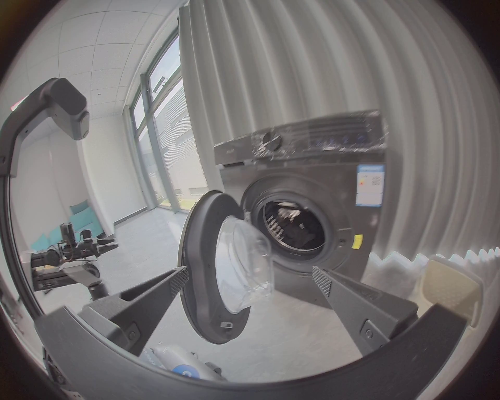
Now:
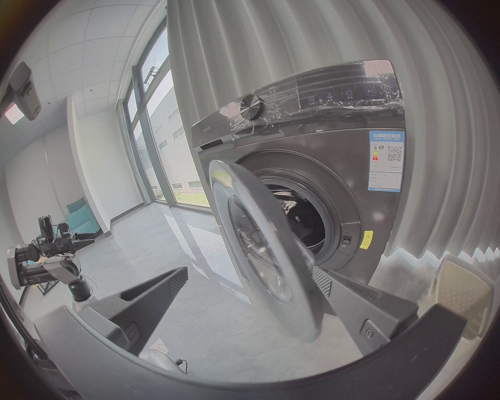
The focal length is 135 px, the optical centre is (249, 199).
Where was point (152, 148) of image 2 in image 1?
[158, 156]
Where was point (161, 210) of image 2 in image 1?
[164, 215]
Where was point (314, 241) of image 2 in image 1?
[316, 245]
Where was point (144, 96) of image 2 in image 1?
[152, 104]
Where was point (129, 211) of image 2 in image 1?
[132, 215]
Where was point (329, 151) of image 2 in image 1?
[328, 178]
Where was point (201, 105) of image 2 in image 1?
[213, 120]
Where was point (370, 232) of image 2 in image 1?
[360, 236]
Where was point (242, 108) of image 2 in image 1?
[265, 140]
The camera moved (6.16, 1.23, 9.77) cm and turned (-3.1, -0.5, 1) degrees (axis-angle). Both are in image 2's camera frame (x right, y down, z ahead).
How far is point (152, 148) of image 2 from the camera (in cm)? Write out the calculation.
Same point in image 1: (158, 156)
Lens distortion: too large to triangulate
Estimated depth ≈ 197.3 cm
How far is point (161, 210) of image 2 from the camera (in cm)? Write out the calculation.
Same point in image 1: (164, 215)
Lens distortion: too large to triangulate
Estimated depth ≈ 238.7 cm
